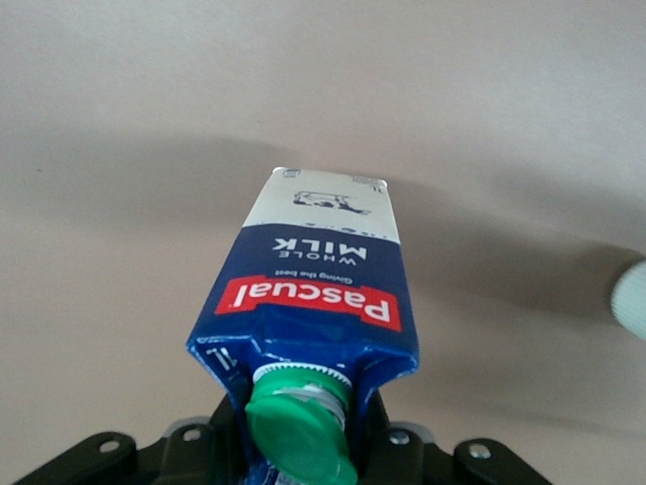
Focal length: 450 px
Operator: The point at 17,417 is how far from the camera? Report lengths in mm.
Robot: Around 504 millimetres.
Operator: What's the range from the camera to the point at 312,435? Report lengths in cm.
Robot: About 11.3 centimetres.
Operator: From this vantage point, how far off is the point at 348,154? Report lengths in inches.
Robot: It's 16.1 inches away.
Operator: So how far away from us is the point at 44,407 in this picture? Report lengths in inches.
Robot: I'd estimate 19.7 inches.
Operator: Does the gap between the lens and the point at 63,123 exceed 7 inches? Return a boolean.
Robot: true
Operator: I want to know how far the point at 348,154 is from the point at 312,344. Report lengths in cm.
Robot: Best guess: 31.0 centimetres.
